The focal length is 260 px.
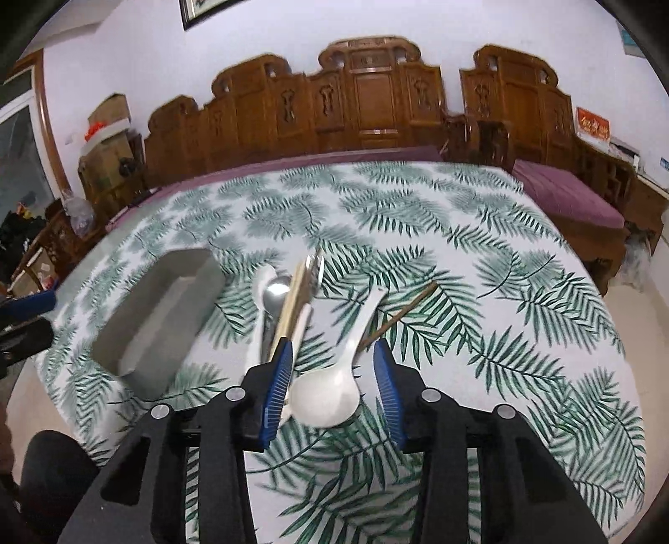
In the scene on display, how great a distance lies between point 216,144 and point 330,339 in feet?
5.24

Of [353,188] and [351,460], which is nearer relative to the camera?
[351,460]

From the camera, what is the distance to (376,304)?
252 mm

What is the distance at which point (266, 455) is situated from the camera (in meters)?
0.17

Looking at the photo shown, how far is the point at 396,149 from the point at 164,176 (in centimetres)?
165.7

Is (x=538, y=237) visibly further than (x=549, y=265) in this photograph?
Yes

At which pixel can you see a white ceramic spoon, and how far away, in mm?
(330, 389), 191 mm

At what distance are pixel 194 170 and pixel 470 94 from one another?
1.73m

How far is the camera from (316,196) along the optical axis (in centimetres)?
51.8

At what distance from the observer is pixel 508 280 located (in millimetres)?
266

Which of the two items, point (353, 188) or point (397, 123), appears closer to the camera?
point (353, 188)

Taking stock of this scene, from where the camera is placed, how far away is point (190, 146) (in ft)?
4.51

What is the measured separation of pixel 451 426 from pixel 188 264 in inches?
15.45

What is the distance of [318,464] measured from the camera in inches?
6.33

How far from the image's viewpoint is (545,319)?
215mm

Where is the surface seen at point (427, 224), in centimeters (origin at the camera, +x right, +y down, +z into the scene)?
(14.7, -9.0, 37.8)

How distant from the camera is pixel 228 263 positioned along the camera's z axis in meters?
0.38

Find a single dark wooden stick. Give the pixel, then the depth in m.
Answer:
[402, 314], 0.256 m

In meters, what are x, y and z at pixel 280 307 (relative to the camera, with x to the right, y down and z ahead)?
(-0.058, 0.027, 0.279)
